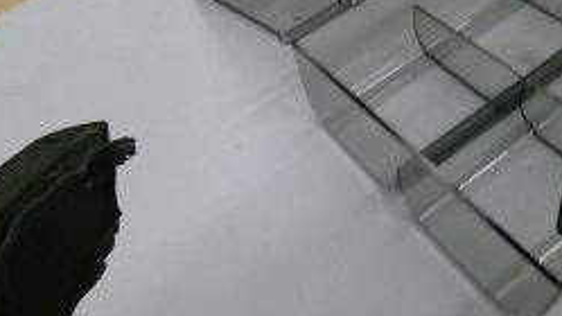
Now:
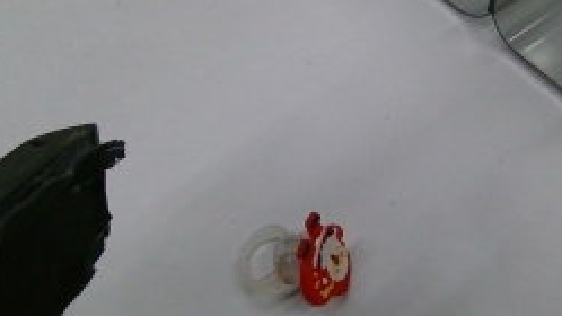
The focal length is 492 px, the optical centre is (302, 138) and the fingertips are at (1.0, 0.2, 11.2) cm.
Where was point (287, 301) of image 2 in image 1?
out of view
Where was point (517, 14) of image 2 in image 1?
[420, 197]
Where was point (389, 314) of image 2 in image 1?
out of view
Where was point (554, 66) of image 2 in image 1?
[458, 250]
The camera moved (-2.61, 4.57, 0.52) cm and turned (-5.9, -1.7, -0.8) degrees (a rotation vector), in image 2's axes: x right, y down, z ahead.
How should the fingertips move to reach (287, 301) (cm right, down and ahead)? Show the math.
Same point in image 1: out of view, so can't triangulate
Depth by eye ≈ 15.0 cm
Right of the camera = (x − centre x) × depth ÷ focal length = (287 − 302) × 15.0 ÷ 492 = -0.5 cm
Down from the camera = (y − centre y) × depth ÷ focal length = (301 − 138) × 15.0 ÷ 492 = 5.0 cm
From the fingertips = (right, down, depth) − fingertips = (-0.5, 5.0, 15.0) − (1.0, 0.2, 11.2) = (-1.5, 4.8, 3.8) cm
Would the fingertips close on that exact spot? no
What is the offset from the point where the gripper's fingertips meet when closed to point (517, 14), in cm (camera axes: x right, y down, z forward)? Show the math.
Same point in image 1: (420, 197)
Lens distortion: small
Without the rotation = (420, 197) rotated by (5.9, 1.7, 0.8) degrees = (434, 148)
Disparity in y = 148 − 14 = 134 px
Pixels from centre = 148 − 138 = 10 px
Depth = (focal length × move down − pixels from centre × move ahead) ÷ disparity = (492 × 4.57 − 10 × 0.52) ÷ 134 = (2248.44 − 5.2) ÷ 134 = 2243.24 ÷ 134 = 16.7 cm
Right of the camera = (x − centre x) × depth ÷ focal length = (517 − 302) × 16.7 ÷ 492 = 7.3 cm
Down from the camera = (y − centre y) × depth ÷ focal length = (14 − 138) × 16.7 ÷ 492 = -4.2 cm
From the fingertips = (right, down, depth) − fingertips = (7.3, -4.2, 16.7) − (1.0, 0.2, 11.2) = (6.3, -4.4, 5.5) cm
Would the fingertips close on that exact spot? no
